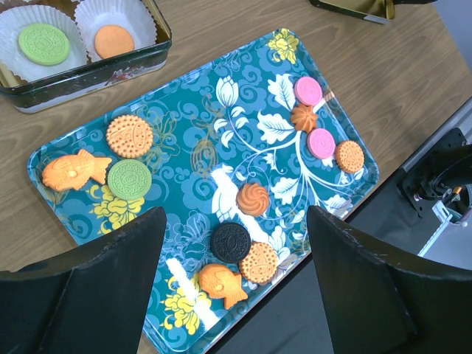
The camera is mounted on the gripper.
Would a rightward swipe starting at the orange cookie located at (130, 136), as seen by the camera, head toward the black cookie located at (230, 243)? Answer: Yes
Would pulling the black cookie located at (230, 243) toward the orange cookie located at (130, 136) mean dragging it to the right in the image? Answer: No
